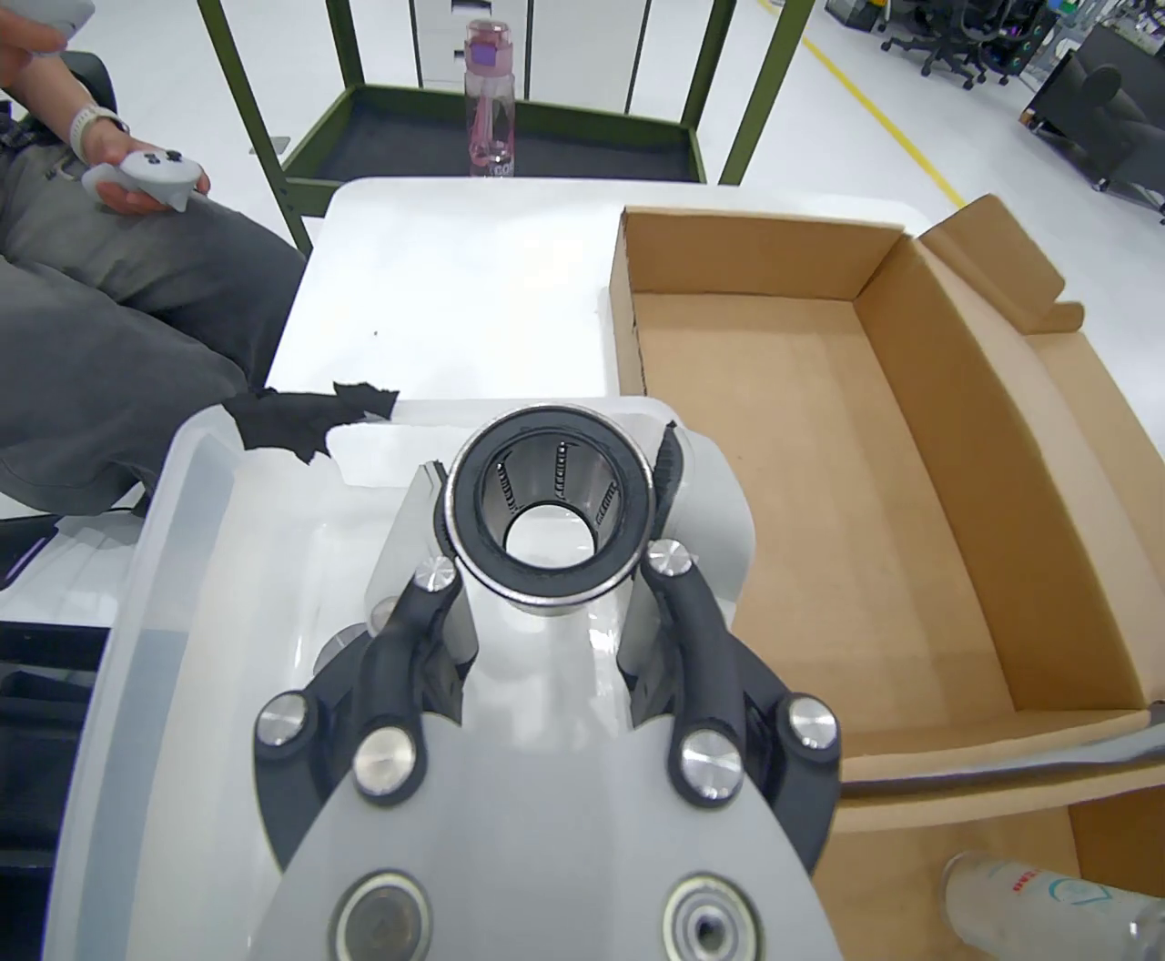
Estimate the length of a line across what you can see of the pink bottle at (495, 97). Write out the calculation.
Real size ~ 7.2 cm
Edges: (466, 98), (514, 97)
Apparent size = sqrt((514 - 466)**2 + (98 - 97)**2) = 48 px
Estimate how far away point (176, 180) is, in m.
0.40
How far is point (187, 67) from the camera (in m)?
1.77
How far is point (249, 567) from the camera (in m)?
0.23
